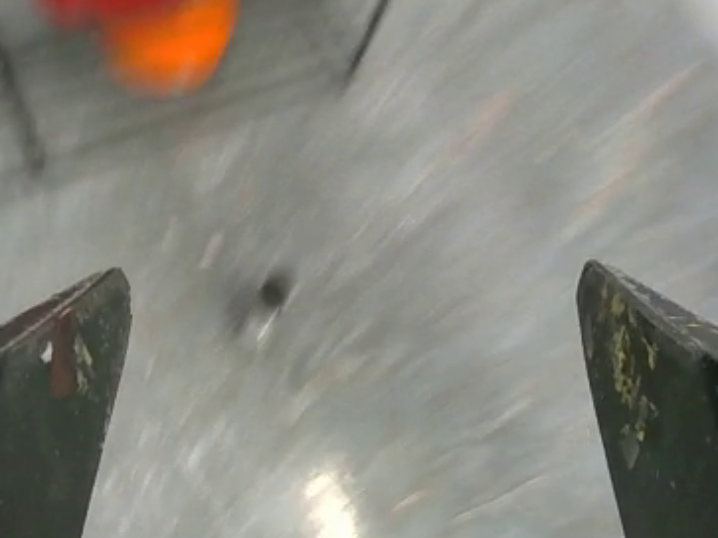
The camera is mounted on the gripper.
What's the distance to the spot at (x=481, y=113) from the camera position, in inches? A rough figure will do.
23 in
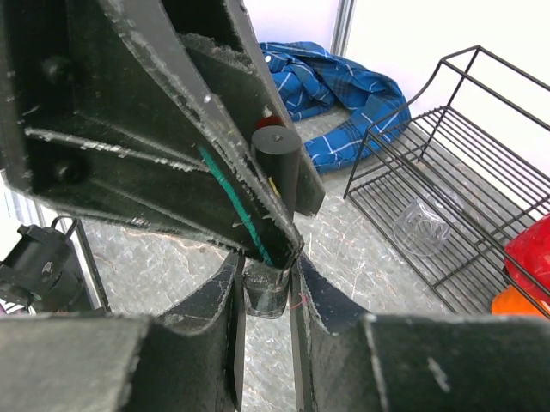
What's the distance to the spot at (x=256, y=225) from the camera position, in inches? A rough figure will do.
4 in
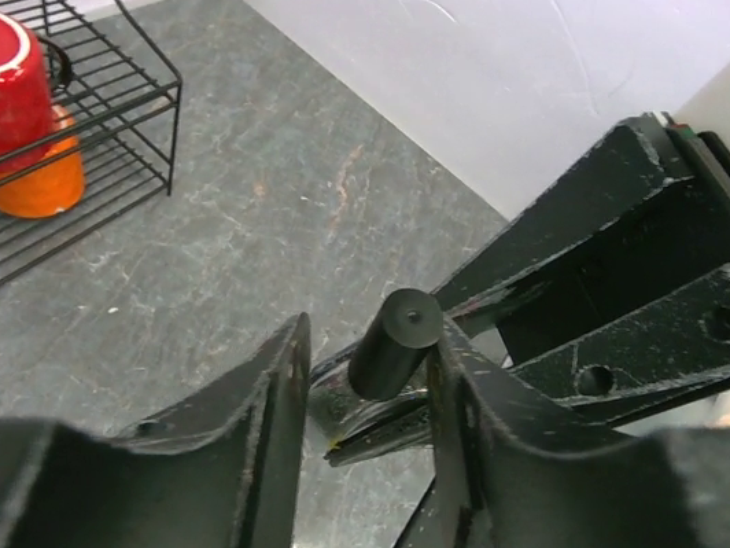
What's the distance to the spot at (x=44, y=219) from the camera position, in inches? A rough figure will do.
21 in
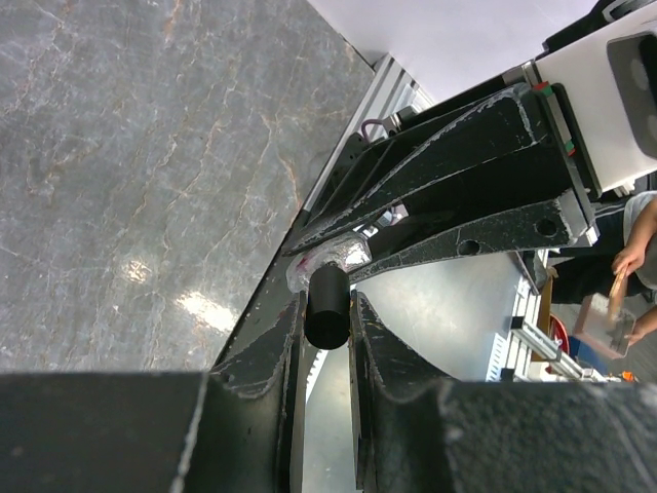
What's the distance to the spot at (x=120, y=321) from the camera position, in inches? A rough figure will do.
17 in
